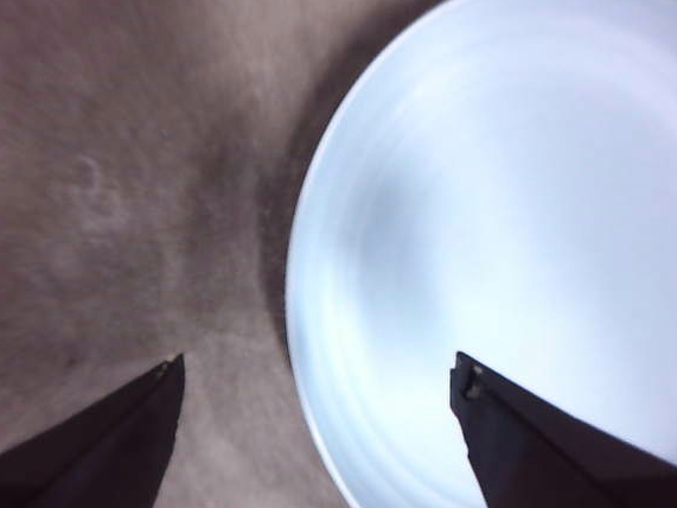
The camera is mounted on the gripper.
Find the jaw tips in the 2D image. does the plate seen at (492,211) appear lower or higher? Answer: higher
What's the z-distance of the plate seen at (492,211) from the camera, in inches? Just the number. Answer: 7.2
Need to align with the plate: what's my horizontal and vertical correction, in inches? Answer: 2.3 right; 0.9 up
